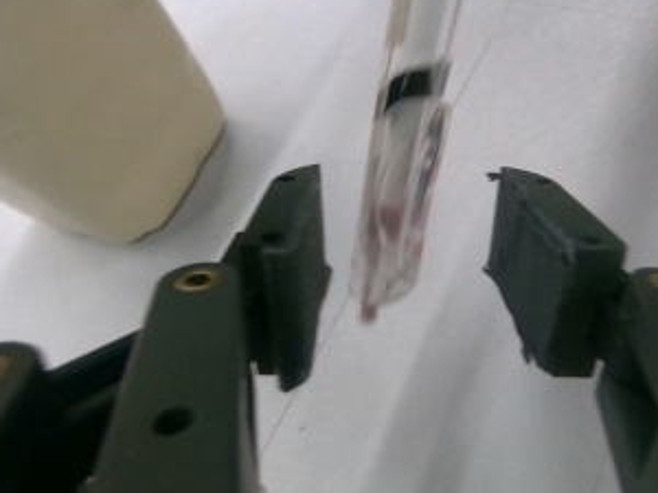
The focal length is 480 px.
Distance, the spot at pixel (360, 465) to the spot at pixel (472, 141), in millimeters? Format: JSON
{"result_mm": 128}
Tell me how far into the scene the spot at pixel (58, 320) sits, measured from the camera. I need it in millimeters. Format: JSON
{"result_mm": 203}
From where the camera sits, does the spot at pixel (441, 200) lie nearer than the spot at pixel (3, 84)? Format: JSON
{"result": false}
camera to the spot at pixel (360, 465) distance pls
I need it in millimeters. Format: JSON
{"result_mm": 145}
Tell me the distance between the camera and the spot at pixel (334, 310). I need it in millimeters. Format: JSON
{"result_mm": 171}
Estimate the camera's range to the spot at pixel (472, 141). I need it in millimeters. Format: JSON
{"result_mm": 188}
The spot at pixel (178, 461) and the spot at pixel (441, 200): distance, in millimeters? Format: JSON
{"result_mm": 147}
